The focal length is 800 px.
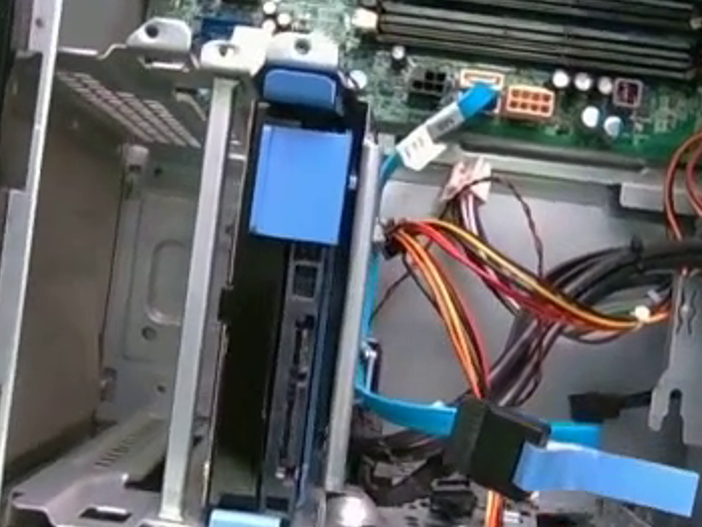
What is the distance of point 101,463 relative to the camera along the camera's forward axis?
24.2 cm

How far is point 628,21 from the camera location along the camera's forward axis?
1.068ft

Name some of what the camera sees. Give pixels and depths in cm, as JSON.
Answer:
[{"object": "disk", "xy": [294, 367], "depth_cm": 19.3}, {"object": "drive cage", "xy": [139, 525], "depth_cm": 19.1}]

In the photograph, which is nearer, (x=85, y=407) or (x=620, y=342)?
(x=85, y=407)

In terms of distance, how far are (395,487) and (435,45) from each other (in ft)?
0.573

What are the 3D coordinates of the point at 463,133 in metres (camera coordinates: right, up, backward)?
(0.047, 0.054, -0.335)

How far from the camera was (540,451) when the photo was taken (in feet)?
0.441

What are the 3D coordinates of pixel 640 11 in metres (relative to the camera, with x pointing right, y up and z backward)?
(0.117, 0.103, -0.326)

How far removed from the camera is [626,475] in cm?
14.2

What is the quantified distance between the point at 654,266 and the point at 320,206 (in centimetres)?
15.4

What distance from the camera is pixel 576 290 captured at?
0.291 m

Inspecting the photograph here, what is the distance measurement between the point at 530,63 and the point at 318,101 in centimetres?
16.9

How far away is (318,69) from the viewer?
0.189 metres

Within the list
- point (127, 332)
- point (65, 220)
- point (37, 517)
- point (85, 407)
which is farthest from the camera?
point (127, 332)

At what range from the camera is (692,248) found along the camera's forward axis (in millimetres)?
279

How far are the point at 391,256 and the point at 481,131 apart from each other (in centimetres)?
6.7

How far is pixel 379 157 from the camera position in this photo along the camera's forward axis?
202mm

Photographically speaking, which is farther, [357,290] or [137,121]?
[137,121]
